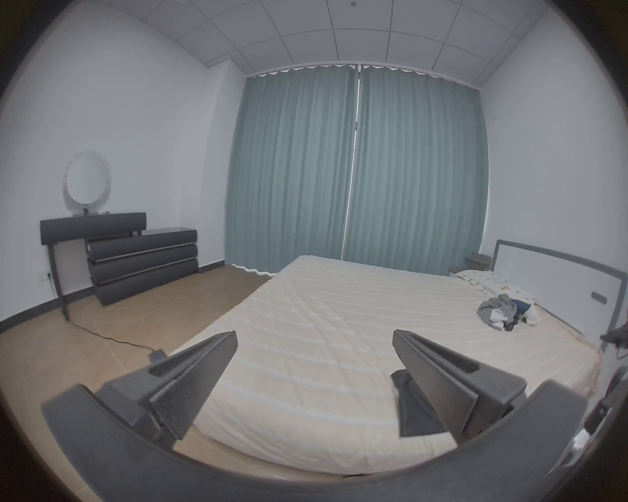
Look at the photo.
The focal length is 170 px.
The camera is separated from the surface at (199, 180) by 5.5 feet.
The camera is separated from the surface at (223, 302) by 4.8 feet.
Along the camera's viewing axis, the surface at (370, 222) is 5.9 feet out.
